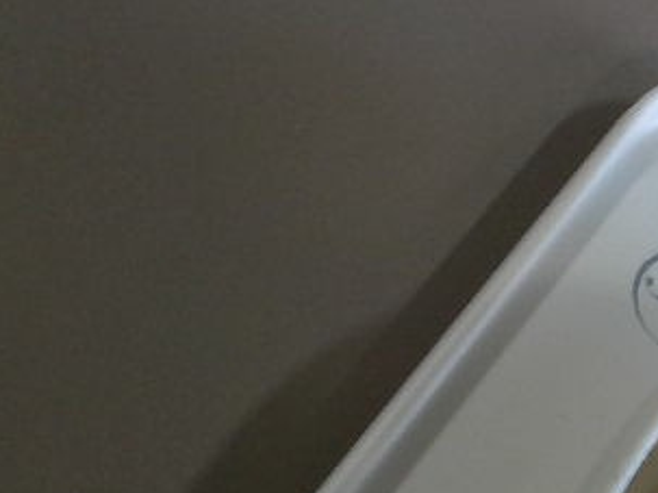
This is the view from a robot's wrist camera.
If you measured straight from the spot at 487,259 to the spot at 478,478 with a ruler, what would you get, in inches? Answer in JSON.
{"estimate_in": 2}
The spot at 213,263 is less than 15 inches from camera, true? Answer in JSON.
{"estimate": true}
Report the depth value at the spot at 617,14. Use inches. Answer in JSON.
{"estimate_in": 10}
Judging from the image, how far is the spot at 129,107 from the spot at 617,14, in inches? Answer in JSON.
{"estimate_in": 5}
